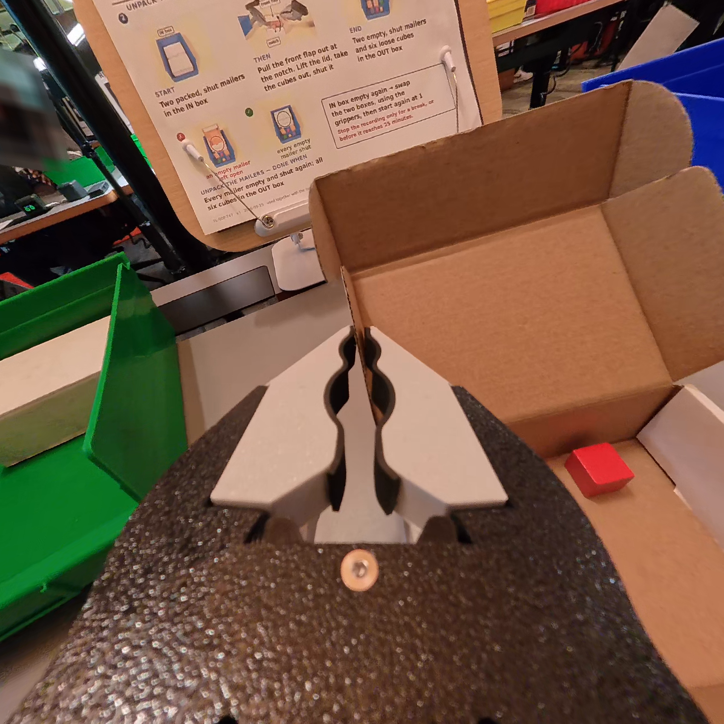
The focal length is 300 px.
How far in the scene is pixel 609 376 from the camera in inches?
6.17

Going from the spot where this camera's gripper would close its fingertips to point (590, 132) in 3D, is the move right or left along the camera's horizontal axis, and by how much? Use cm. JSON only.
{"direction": "right", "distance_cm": 11.1}

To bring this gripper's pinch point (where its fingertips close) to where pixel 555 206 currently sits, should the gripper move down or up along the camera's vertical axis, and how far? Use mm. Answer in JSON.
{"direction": "up", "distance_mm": 72}

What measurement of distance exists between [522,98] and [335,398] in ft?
15.894

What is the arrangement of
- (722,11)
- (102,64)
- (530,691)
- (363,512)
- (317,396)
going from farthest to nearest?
(722,11), (102,64), (363,512), (317,396), (530,691)

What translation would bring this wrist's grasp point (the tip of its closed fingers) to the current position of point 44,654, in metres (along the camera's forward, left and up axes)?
(0.029, 0.190, -0.190)

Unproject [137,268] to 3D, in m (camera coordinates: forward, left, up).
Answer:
(1.981, 1.462, 0.611)

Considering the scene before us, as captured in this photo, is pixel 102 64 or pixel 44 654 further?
pixel 102 64

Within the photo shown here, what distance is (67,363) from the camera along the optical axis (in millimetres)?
288

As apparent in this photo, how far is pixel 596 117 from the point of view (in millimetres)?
144

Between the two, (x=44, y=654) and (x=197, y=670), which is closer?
(x=197, y=670)

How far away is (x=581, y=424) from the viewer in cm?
16.8

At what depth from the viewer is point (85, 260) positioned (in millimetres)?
1637

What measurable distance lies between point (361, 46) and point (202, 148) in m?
0.169

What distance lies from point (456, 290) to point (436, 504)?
0.134 meters

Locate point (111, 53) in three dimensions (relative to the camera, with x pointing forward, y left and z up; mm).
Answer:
(245, 202, 248)

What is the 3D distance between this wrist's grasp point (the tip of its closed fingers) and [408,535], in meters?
0.122

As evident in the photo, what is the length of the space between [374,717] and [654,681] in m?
0.039

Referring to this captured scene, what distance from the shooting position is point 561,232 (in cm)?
17.0

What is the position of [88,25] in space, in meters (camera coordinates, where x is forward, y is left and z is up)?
(0.238, 0.214, 0.264)

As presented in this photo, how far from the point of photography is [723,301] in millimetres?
127

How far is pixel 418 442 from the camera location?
7.8 cm

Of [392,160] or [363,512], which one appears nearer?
[392,160]

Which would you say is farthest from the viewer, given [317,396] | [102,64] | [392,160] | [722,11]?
[722,11]

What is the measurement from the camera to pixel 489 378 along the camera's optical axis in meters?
0.164

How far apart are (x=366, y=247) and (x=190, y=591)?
0.162 metres

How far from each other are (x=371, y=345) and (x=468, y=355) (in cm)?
7.1
